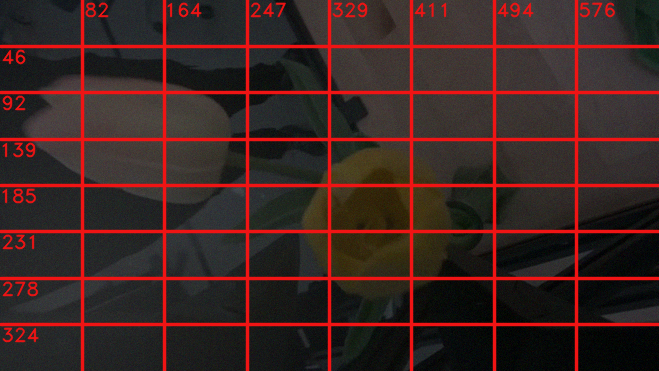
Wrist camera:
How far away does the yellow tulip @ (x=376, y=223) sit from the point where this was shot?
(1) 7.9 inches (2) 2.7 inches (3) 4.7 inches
2
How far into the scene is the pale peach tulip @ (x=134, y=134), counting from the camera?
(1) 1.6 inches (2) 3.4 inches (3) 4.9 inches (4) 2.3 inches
2
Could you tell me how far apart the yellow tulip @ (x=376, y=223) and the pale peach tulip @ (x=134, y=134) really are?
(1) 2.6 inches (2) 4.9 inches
1
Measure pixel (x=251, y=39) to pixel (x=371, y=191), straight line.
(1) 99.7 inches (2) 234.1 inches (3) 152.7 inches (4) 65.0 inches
4
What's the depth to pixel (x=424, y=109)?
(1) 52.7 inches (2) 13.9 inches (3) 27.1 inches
2
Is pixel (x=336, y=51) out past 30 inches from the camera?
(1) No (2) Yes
1
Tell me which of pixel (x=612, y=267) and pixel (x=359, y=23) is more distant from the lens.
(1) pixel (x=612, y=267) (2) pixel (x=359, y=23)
2
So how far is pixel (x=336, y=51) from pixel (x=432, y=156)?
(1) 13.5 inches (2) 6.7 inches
2
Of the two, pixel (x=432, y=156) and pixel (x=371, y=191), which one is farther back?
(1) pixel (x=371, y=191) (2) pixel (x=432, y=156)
2
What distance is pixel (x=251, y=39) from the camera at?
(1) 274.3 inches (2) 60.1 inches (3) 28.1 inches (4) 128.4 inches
2
